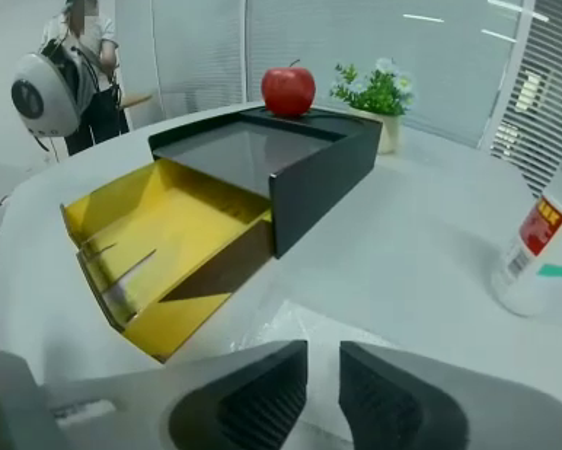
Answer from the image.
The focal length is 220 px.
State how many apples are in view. There is one apple.
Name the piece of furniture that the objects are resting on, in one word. Table
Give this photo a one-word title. Drawer
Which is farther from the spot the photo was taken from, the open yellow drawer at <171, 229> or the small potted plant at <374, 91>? small potted plant
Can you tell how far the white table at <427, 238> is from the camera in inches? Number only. 8.2
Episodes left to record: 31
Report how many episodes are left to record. 31 episodes
